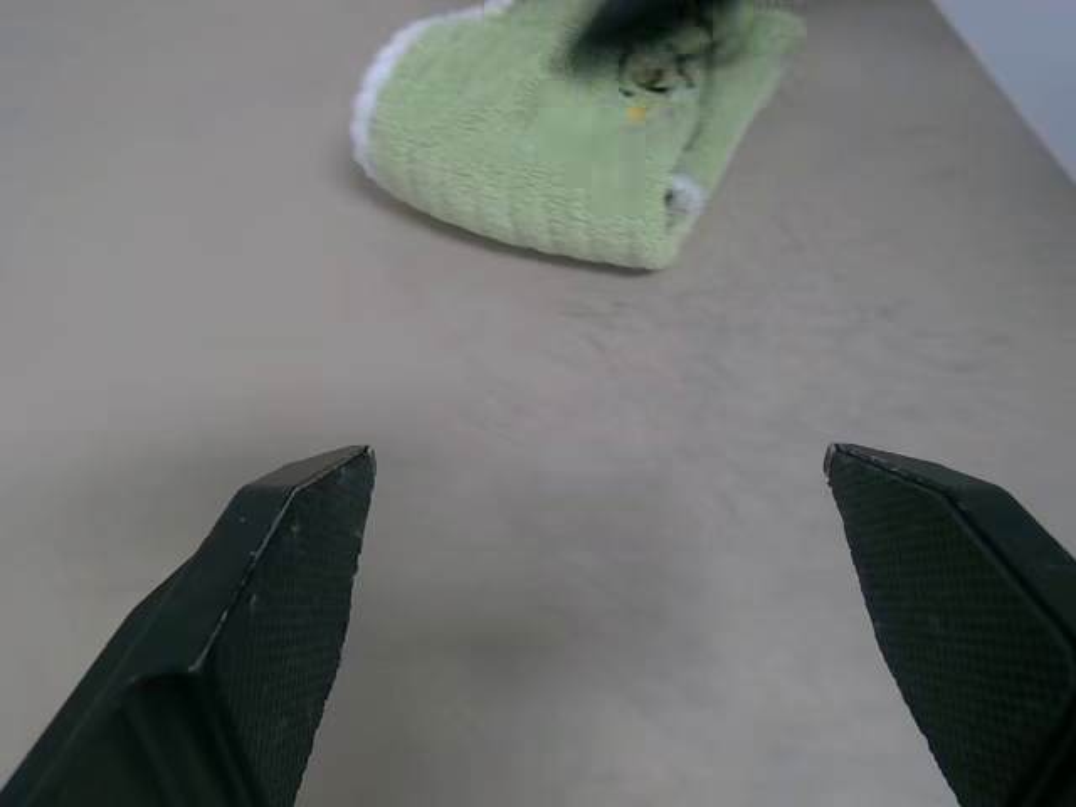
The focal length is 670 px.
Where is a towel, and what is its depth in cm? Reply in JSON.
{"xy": [596, 163], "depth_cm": 20.5}
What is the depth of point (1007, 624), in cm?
6.4
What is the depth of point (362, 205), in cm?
22.8
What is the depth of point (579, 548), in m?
0.158
